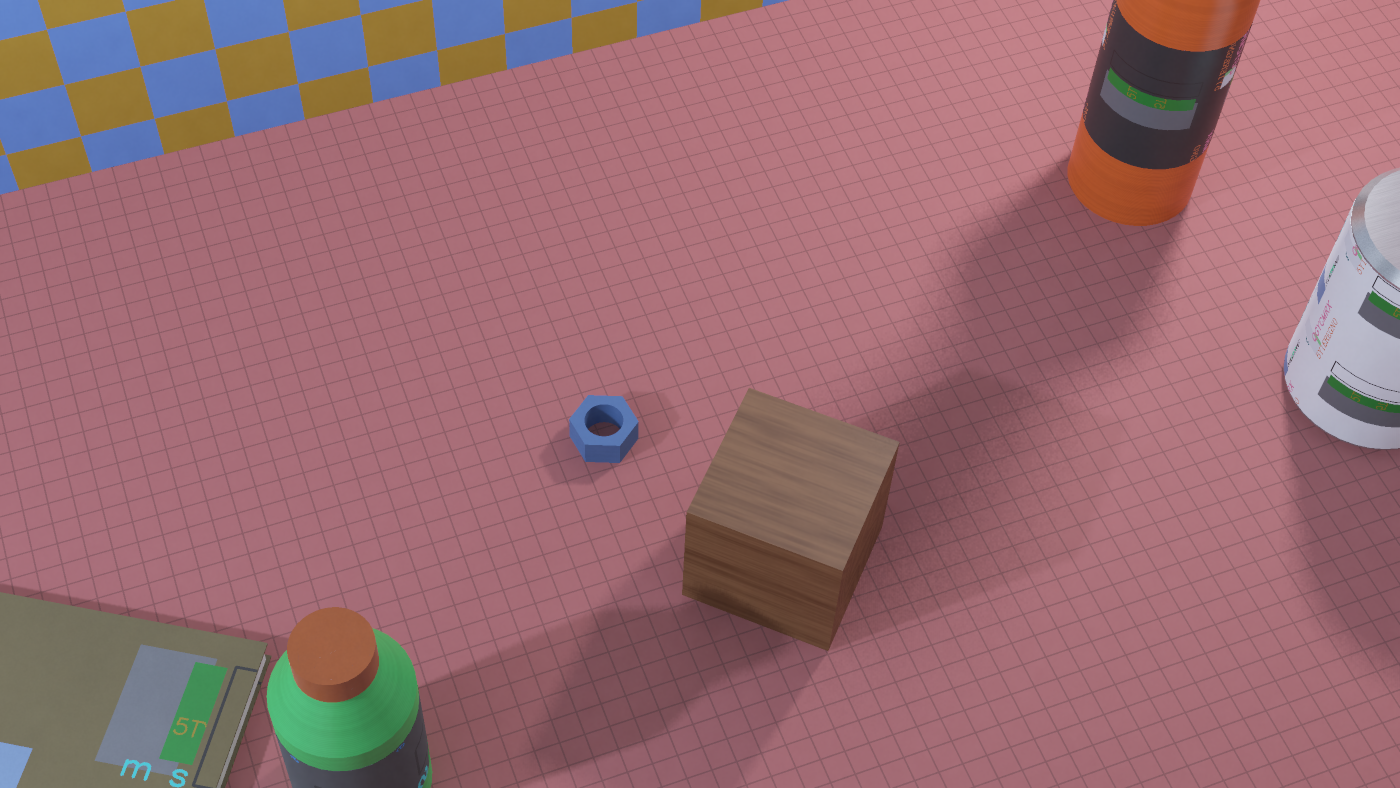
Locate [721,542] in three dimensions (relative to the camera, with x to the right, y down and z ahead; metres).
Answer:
(0.008, 0.058, 0.783)

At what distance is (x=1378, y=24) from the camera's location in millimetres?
1034

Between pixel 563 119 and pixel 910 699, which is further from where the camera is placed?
pixel 563 119

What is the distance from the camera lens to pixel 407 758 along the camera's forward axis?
2.391ft

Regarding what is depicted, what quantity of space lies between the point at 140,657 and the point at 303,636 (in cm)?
13.2

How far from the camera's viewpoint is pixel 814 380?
0.893 metres

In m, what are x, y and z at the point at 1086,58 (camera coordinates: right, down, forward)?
(0.194, -0.168, 1.013)

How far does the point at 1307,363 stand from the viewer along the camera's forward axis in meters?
0.870

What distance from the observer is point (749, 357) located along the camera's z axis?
35.38 inches

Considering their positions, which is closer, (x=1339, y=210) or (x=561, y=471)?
(x=561, y=471)

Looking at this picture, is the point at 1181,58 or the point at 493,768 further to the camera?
the point at 1181,58

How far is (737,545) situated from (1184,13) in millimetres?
293

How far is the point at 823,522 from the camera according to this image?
0.775 metres

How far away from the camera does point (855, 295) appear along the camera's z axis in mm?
921

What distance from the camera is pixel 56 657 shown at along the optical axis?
0.789 meters

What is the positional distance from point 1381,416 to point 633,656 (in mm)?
334

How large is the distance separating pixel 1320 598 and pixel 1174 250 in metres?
0.188
